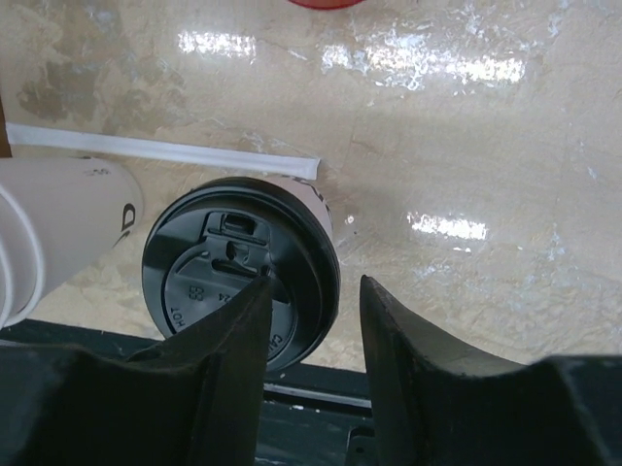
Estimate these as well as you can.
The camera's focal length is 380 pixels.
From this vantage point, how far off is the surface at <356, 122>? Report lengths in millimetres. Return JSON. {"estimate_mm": 245}
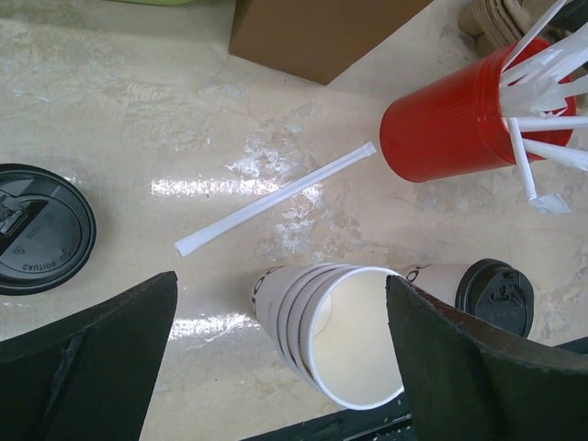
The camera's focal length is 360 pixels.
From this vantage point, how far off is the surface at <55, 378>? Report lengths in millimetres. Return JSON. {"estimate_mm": 73}
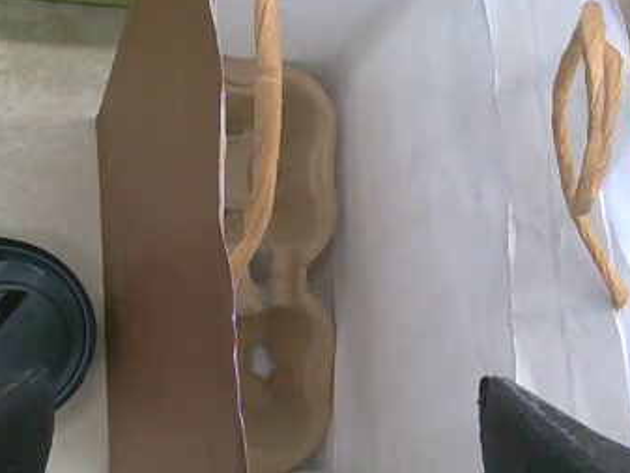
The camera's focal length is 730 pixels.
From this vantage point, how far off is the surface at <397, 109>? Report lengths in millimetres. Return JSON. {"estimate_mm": 322}
